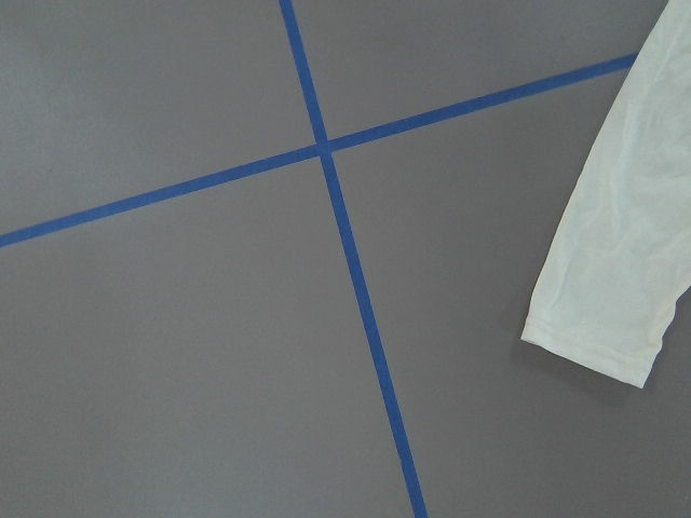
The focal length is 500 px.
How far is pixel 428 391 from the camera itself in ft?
1.273

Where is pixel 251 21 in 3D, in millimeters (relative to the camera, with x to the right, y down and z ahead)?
(-80, -204, 424)

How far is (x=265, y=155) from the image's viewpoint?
0.412m

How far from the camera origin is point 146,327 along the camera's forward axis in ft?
1.342

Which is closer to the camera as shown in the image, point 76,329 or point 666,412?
point 666,412

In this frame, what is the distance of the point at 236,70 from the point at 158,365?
252 millimetres

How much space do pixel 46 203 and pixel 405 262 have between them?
306 mm

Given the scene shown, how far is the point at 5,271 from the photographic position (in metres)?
0.421

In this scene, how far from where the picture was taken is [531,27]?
0.408 metres

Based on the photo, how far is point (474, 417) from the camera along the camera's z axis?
0.384 metres

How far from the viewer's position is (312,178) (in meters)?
0.407

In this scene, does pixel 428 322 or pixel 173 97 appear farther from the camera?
pixel 173 97

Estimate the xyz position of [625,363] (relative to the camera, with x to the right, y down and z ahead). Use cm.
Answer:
(20.8, 7.5, 37.3)

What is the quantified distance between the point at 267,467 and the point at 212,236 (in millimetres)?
189

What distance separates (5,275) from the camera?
42.1 centimetres

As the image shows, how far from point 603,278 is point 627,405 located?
0.096 metres

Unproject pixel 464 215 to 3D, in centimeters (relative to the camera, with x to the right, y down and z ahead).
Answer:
(9.4, -3.7, 39.9)

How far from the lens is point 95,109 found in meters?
0.430

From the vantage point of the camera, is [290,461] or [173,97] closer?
[290,461]

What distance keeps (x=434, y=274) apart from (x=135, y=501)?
0.299 m

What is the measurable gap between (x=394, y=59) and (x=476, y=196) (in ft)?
0.433
